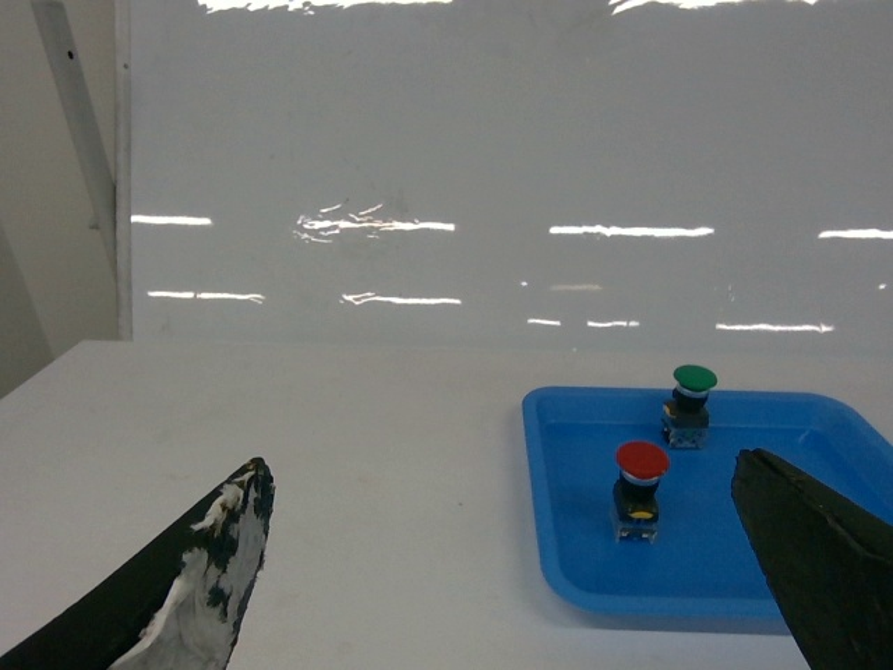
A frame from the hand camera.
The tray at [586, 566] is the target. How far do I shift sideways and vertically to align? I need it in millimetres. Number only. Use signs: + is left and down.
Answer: (-90, 279)
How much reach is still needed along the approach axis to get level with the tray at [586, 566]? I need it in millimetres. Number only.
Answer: 198
